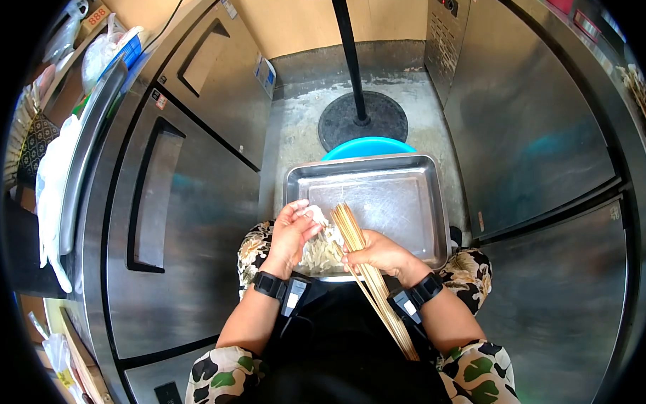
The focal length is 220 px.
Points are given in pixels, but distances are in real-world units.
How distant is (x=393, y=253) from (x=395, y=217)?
19.6cm

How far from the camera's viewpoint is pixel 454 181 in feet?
2.728

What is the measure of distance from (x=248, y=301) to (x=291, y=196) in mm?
309

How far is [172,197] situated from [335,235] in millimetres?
363

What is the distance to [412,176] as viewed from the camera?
1.722 ft

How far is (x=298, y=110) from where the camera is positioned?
1108 mm

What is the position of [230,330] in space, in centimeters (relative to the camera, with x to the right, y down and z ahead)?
(-15.2, 20.5, 28.4)

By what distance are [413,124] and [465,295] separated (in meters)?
0.885

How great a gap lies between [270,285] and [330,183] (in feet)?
1.067

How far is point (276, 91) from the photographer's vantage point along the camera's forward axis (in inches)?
44.45

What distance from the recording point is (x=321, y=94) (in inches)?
43.91

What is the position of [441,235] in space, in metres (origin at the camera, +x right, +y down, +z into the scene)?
(0.271, 0.076, 0.445)

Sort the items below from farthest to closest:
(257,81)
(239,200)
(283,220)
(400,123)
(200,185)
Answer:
(400,123)
(257,81)
(239,200)
(200,185)
(283,220)

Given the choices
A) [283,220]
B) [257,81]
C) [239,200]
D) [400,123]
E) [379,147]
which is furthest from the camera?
[400,123]

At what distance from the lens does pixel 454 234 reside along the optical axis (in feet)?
2.481

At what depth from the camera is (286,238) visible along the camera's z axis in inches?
14.35

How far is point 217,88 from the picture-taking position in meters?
0.535

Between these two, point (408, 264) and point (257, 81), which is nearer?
point (408, 264)

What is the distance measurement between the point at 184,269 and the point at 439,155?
3.406ft

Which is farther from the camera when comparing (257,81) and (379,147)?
(257,81)

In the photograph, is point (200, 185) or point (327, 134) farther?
point (327, 134)

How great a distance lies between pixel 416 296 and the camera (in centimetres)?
30.4

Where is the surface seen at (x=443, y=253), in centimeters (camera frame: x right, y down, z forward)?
(27.1, 11.7, 43.0)
